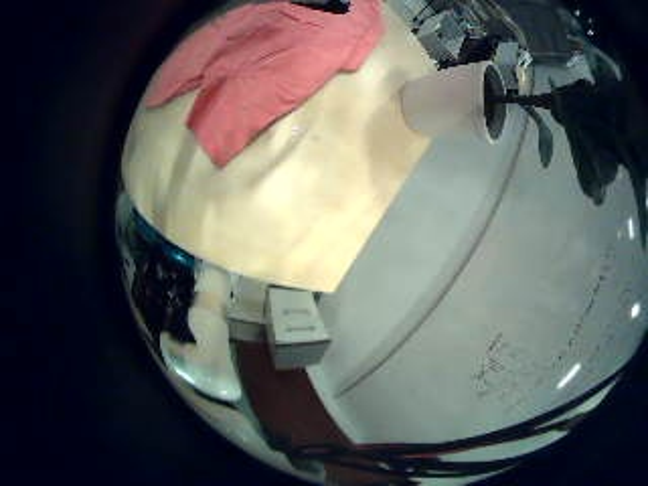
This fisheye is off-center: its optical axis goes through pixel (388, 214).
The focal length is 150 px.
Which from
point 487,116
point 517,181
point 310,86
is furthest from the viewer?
point 517,181

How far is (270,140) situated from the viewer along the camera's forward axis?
8.39 inches

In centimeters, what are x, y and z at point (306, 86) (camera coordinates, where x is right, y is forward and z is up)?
(-14.3, 19.1, 22.2)

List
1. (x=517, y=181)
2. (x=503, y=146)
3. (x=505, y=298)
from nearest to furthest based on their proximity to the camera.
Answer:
1. (x=505, y=298)
2. (x=517, y=181)
3. (x=503, y=146)

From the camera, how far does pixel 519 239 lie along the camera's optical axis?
527 mm

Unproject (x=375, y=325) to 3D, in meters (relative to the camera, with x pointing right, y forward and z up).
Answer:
(-0.081, 0.786, -0.669)

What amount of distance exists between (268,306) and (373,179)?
120.9cm

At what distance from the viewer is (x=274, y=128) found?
0.209m

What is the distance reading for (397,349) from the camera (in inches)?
25.63

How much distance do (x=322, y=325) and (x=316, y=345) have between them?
0.158 meters

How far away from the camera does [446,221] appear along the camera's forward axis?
77.4cm

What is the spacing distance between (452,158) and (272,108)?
3.062 feet

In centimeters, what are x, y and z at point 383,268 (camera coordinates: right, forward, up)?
(-3.3, 90.0, -33.3)

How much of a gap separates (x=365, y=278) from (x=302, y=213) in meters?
0.780

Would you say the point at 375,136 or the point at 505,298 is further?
the point at 505,298

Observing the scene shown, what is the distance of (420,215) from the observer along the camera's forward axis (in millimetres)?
882

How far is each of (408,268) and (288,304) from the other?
0.924 metres

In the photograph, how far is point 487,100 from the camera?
23.1 cm

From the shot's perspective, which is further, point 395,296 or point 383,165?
point 395,296

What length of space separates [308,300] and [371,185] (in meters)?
1.155

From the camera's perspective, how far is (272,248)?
0.282 metres

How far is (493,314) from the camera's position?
0.480 metres
